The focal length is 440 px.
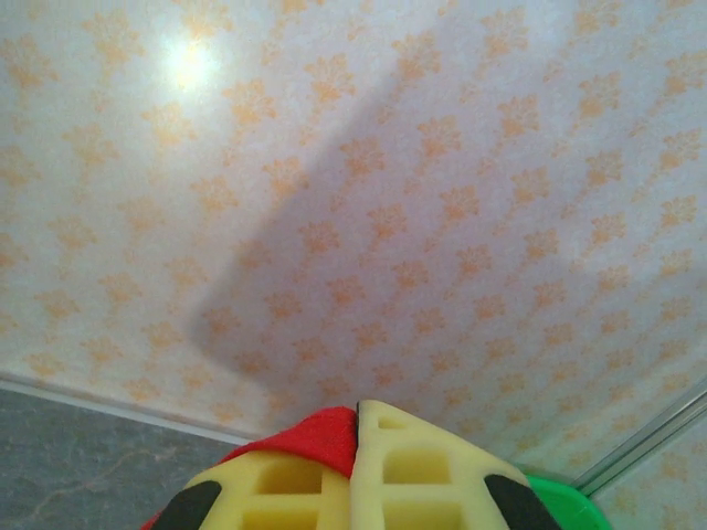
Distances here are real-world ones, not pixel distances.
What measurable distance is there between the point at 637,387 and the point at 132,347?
0.872 metres

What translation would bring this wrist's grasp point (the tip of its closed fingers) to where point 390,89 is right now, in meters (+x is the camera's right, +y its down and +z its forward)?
(0.046, -0.230, 0.386)

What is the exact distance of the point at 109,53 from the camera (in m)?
0.439

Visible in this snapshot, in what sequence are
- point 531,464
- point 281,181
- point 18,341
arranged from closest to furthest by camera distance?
point 281,181 → point 18,341 → point 531,464

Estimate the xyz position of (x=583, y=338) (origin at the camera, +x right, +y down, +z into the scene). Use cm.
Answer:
(38.9, 11.9, 71.2)

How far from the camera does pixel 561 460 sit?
901 millimetres

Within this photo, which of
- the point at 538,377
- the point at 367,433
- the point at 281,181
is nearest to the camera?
the point at 367,433

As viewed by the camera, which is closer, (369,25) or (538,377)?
(369,25)

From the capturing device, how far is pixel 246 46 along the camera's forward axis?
0.446 meters

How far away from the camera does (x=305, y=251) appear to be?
1.916ft

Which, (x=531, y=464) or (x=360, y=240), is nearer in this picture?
(x=360, y=240)

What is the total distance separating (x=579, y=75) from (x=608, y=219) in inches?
8.17

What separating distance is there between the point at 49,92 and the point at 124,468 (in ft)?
1.668

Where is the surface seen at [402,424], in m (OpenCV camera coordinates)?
(0.010, 0.030, 0.081)

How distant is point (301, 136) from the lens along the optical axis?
19.70 inches

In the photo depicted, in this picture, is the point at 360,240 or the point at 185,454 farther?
the point at 185,454

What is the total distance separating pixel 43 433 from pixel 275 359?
340 millimetres

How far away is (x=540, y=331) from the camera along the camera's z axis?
69.8 centimetres

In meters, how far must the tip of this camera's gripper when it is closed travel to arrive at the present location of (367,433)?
0.016

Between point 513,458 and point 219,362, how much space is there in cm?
62.7

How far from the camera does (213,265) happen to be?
23.03 inches

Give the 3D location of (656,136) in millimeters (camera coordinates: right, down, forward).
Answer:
(381, -160, 531)

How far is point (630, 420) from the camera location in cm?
83.9

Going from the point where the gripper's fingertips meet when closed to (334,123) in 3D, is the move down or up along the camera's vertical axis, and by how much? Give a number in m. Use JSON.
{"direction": "up", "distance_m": 0.198}

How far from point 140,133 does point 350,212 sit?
0.260m

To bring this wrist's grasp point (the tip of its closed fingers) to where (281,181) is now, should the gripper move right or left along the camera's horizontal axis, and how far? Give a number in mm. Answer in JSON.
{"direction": "left", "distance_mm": 83}

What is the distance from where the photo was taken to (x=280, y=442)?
7.5 centimetres
